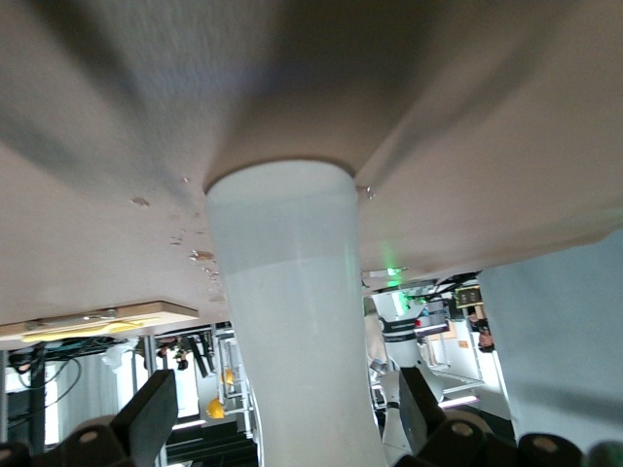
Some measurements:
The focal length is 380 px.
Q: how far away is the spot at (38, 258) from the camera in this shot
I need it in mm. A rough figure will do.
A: Roughly 227mm.
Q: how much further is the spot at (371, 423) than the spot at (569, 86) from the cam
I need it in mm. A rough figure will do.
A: Roughly 24mm.
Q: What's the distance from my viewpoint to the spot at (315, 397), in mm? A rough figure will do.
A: Roughly 139mm.
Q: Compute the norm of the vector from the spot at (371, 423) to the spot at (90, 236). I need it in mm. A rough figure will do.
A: Roughly 172mm.
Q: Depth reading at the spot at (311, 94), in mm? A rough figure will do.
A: Roughly 110mm.
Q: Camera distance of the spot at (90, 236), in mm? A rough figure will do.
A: Roughly 204mm.
